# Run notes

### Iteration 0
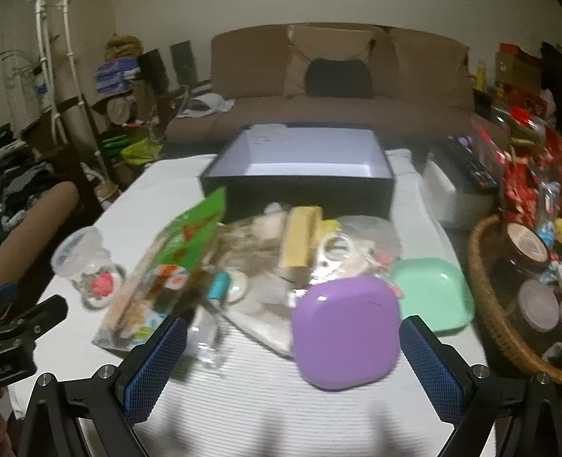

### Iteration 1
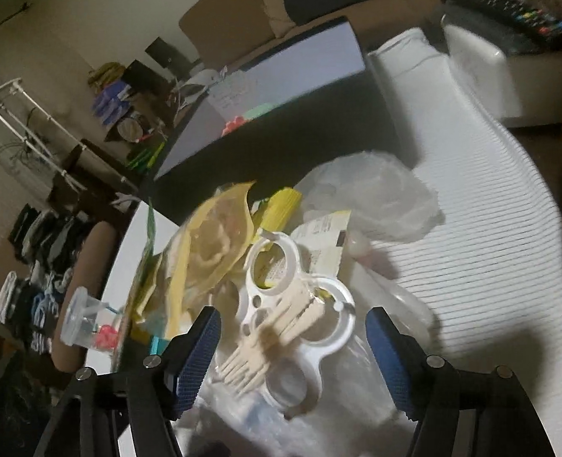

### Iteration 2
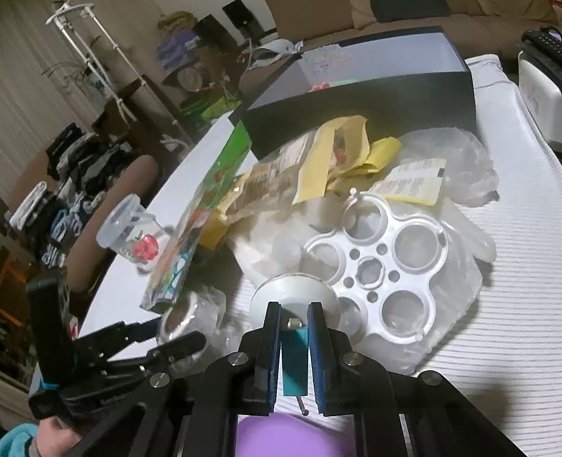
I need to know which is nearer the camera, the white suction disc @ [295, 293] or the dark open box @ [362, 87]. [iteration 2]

white suction disc

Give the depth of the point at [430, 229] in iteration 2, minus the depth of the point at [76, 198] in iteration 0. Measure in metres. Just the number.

-0.704

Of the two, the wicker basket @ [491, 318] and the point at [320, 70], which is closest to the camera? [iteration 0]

wicker basket @ [491, 318]

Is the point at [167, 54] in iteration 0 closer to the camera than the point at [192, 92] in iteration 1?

Nope

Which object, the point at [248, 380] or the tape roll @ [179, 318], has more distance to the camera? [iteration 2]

tape roll @ [179, 318]

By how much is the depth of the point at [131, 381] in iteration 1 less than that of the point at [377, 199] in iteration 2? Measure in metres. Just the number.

0.117

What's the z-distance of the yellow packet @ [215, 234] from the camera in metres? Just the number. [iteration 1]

0.173

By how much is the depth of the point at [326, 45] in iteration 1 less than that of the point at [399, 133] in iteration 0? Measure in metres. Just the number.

0.664

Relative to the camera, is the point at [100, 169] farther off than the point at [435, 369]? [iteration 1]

Yep

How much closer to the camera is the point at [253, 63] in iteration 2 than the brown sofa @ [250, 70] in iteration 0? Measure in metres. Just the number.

0.295

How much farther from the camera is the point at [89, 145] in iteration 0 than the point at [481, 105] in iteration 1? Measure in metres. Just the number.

1.037

